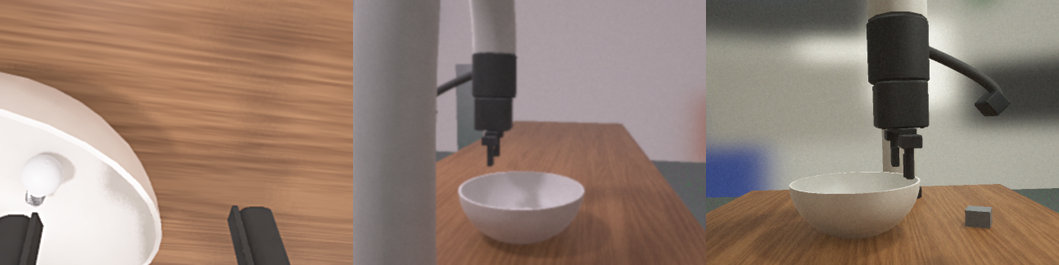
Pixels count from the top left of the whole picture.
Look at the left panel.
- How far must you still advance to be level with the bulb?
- 6.5 centimeters
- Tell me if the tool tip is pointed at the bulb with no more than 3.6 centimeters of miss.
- nope
